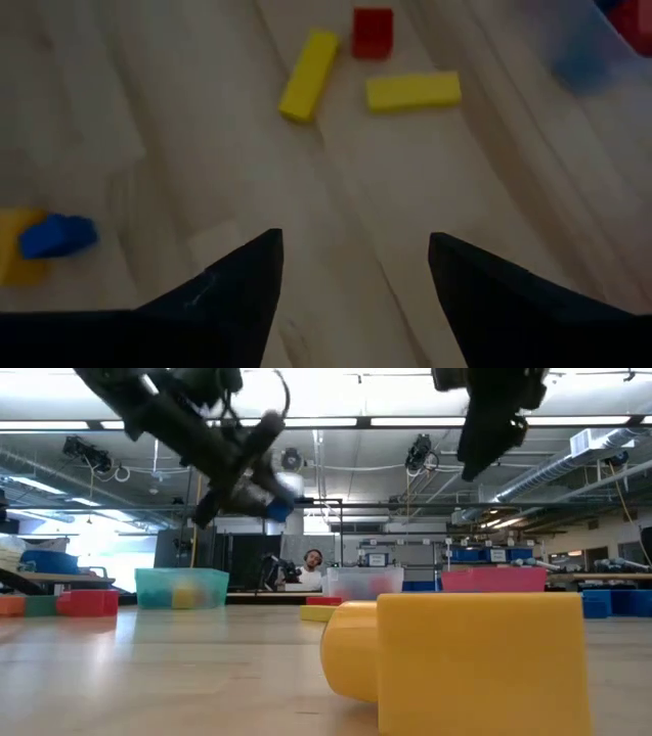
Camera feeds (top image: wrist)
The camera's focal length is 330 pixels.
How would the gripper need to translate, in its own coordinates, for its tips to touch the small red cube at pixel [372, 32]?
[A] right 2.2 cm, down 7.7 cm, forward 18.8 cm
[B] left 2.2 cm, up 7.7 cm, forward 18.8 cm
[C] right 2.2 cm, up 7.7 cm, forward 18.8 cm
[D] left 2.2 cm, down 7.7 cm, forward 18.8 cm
[C]
